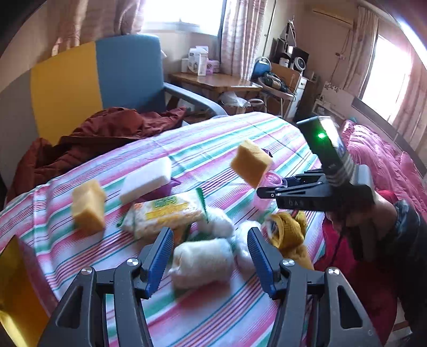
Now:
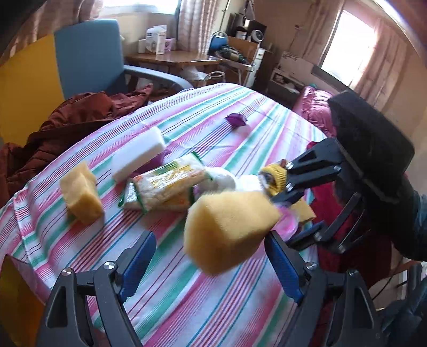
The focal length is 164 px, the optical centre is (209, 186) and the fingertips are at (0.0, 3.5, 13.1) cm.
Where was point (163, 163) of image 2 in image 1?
[170, 193]
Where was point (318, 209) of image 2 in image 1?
[323, 265]
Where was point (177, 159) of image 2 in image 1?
[179, 194]
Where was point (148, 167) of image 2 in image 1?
[153, 195]
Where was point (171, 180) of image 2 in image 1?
[165, 215]
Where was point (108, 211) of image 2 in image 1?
[109, 227]
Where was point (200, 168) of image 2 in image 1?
[197, 207]
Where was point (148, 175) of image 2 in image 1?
[146, 205]
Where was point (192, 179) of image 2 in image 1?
[186, 218]
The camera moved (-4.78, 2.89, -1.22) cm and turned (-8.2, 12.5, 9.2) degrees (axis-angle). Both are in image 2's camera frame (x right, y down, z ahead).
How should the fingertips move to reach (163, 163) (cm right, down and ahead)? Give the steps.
Same point in image 1: (170, 193)
Lens distortion: small
Without the rotation = (170, 193) rotated by (8.2, -12.5, -9.2) degrees = (129, 179)
Disparity in x = 129 − 163 = -34 px
Pixels from centre = 129 − 209 = -80 px
Depth = (focal length × move right − pixels from centre × move ahead) ÷ disparity = (164 × (-4.78) − (-80) × (-1.22)) ÷ (-34) = (-783.92 − 97.6) ÷ (-34) = -881.52 ÷ (-34) = 25.9 cm
Right of the camera ≈ -7.5 cm
Down from the camera ≈ -3.8 cm
Offset = (right, down, depth) − fingertips = (-7.5, -3.8, 25.9) − (0.0, 3.5, 13.1) = (-7.5, -7.3, 12.8) cm
Between the fingers? no
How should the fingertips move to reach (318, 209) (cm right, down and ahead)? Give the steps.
Same point in image 1: (323, 265)
Lens distortion: too large to triangulate
Depth ≈ 25.7 cm
Right of the camera ≈ 20.3 cm
Down from the camera ≈ 4.3 cm
Offset = (right, down, depth) − fingertips = (20.3, 4.3, 25.7) − (0.0, 3.5, 13.1) = (20.3, 0.8, 12.6) cm
Between the fingers? no
